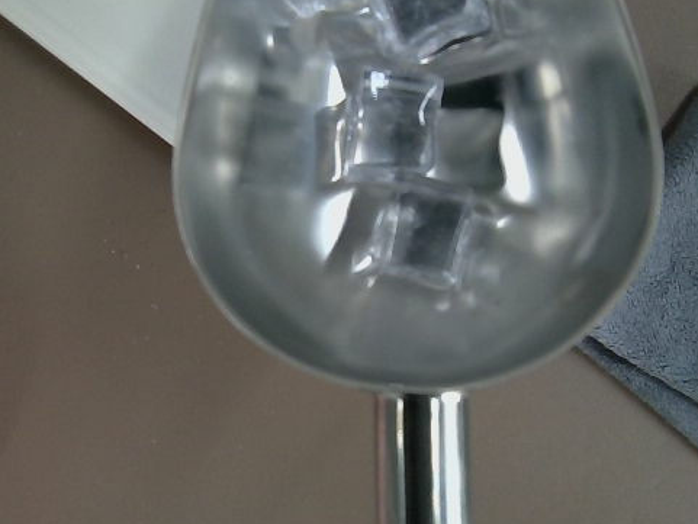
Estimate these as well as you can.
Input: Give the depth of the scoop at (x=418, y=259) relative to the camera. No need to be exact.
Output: 128 millimetres.
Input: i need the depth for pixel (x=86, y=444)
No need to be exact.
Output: 308 millimetres.
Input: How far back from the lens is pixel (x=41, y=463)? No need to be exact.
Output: 309 millimetres.
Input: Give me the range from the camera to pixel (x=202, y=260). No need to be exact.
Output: 144 millimetres.
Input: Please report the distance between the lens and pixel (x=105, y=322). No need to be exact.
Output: 305 millimetres.
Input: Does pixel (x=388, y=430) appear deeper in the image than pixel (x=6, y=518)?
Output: No.
